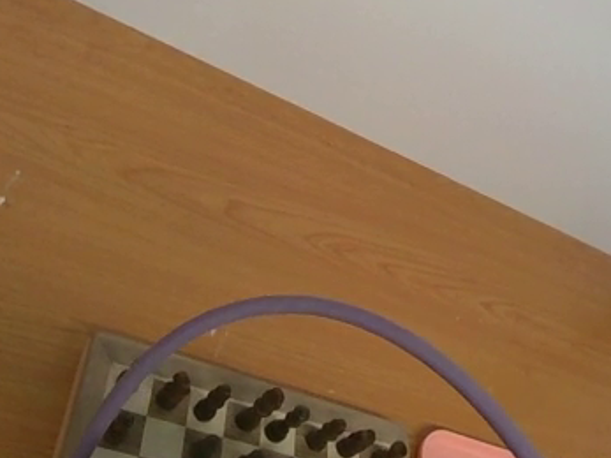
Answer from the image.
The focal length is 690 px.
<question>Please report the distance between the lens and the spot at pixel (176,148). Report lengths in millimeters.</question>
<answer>692</answer>
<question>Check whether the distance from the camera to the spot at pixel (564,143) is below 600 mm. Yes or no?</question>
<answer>no</answer>
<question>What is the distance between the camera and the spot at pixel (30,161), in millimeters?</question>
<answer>593</answer>
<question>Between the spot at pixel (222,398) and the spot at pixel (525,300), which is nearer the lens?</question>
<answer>spot at pixel (222,398)</answer>
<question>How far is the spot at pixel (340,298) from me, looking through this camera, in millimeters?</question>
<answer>698</answer>
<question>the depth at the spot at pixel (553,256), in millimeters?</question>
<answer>954</answer>
